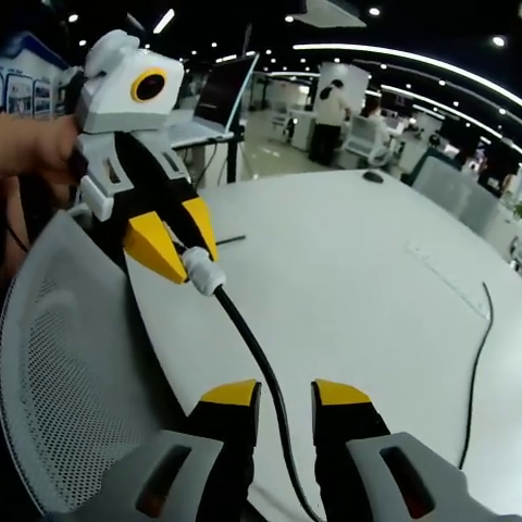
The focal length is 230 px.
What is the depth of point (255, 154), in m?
3.395
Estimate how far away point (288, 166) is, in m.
3.126
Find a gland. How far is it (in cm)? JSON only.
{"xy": [204, 270], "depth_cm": 12.0}
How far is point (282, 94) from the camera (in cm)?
437.5
